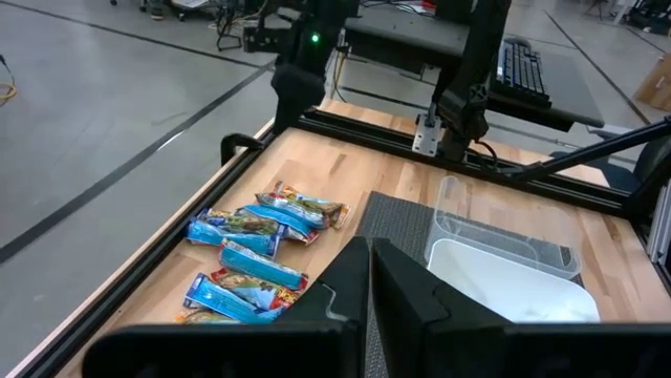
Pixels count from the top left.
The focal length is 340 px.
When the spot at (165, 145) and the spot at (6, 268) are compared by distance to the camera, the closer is the spot at (6, 268).
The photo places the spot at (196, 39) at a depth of 3.29 m.
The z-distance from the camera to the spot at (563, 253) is 0.56 m.
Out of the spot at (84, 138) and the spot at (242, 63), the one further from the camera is the spot at (242, 63).
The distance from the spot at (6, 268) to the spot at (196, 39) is 2.67 m.
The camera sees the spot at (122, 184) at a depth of 1.71 m.
